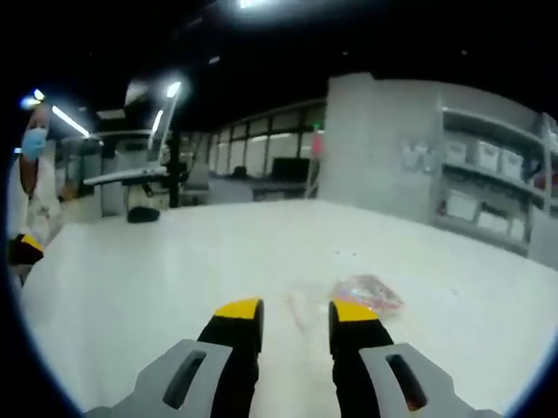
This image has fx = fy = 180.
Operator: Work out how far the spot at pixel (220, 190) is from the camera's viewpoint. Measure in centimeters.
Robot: 253.9 centimeters
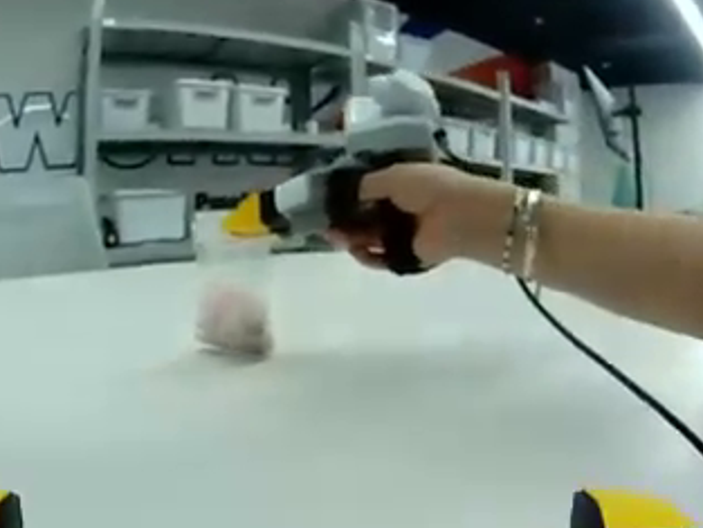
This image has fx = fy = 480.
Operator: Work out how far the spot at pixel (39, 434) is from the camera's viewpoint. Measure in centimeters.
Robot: 23.5 centimeters
